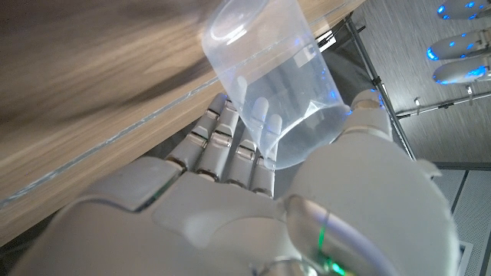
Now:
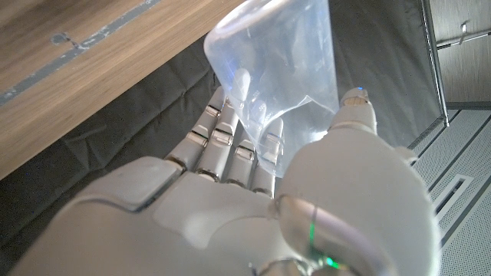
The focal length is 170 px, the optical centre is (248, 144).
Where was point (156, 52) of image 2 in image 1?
[129, 155]
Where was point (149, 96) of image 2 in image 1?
hidden
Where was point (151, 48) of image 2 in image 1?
[122, 155]
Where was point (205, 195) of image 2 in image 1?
moved
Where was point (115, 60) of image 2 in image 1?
[72, 180]
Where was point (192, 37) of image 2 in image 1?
[172, 132]
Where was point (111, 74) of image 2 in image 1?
[68, 188]
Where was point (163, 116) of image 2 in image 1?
hidden
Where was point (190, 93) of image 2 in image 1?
hidden
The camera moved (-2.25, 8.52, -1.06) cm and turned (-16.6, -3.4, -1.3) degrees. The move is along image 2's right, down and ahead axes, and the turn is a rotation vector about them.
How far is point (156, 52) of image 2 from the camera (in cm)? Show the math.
Same point in image 1: (129, 155)
Lens distortion: small, but non-square pixels can throw off triangulation
Estimated depth ≈ 32.9 cm
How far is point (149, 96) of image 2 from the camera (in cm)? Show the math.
Same point in image 1: hidden, so can't triangulate
Estimated depth ≈ 43.5 cm
